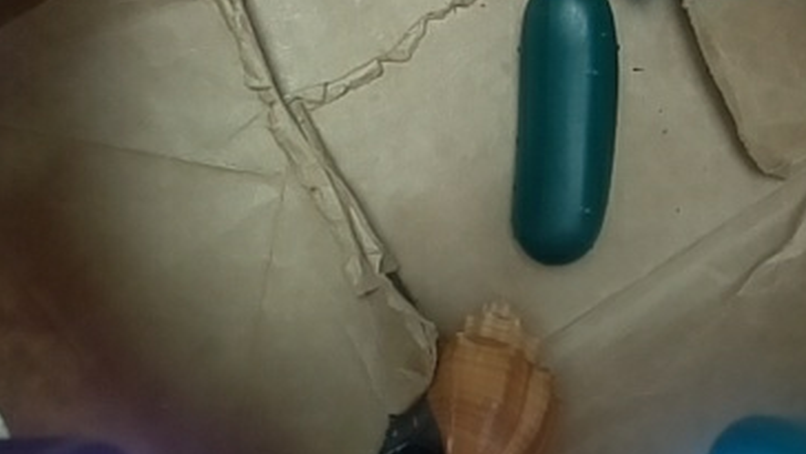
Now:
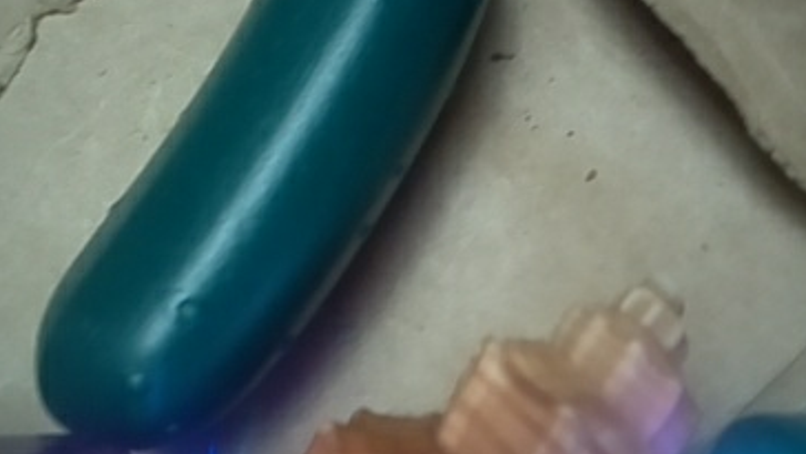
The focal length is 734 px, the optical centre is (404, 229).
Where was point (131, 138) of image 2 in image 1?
[469, 88]
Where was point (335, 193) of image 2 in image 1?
[578, 148]
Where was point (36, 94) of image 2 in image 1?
[426, 60]
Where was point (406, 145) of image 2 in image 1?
[604, 128]
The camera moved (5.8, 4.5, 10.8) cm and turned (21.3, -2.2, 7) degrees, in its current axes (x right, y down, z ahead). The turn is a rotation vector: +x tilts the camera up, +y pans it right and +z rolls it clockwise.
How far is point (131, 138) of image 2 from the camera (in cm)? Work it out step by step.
In image 1: (469, 88)
Lens distortion: small
With the camera's turn undone = (469, 88) rotated by (-21.3, 2.2, -7) degrees = (497, 355)
Shift in x = 497 − 131 = 366 px
Pixels from centre = 497 − 404 = 93 px
Depth = (focal length × move right − pixels from centre × move ahead) ÷ shift = (734 × 5.8 − 93 × 10.8) ÷ 366 = (4257.2 − 1004.4) ÷ 366 = 3252.8 ÷ 366 = 8.9 cm
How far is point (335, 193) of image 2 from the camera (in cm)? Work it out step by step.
In image 1: (578, 148)
Lens distortion: small
With the camera's turn undone = (578, 148) rotated by (-21.3, 2.2, -7) degrees = (618, 402)
Shift in x = 618 − 335 = 283 px
Pixels from centre = 618 − 404 = 214 px
Depth = (focal length × move right − pixels from centre × move ahead) ÷ shift = (734 × 5.8 − 214 × 10.8) ÷ 283 = (4257.2 − 2311.2) ÷ 283 = 1946 ÷ 283 = 6.9 cm
